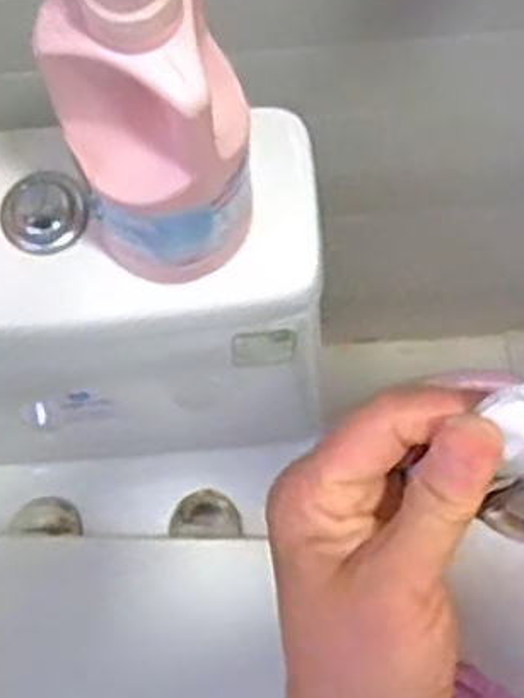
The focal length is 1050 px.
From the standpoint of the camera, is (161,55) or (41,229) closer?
(161,55)

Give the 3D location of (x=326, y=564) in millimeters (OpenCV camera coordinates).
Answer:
(19, 64, 322)

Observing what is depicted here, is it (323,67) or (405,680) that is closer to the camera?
(405,680)

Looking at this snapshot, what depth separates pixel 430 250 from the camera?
1.205m

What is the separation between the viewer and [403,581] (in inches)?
12.20

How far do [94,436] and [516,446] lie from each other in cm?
70.9

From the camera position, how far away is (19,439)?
0.972m

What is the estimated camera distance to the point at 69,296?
0.700 meters

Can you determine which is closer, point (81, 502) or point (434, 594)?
point (434, 594)

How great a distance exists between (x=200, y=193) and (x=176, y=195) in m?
0.019

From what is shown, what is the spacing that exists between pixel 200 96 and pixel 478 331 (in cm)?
99.2

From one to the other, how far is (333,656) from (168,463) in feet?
2.229

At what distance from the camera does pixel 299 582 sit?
0.323m

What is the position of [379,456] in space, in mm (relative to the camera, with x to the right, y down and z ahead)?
(35, 32, 321)

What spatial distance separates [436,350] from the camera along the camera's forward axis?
1.487 metres

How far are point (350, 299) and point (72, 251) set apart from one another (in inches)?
25.45

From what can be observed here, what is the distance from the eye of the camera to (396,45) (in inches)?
32.54

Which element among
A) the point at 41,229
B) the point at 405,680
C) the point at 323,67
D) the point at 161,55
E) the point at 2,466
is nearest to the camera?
the point at 405,680

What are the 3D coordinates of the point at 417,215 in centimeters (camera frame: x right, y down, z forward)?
(16.7, -14.4, 113.4)

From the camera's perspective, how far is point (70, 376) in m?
0.948

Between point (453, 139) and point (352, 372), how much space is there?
0.635m

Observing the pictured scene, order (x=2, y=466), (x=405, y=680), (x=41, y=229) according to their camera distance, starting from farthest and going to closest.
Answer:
(x=2, y=466) > (x=41, y=229) > (x=405, y=680)

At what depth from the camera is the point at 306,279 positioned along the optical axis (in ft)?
2.256
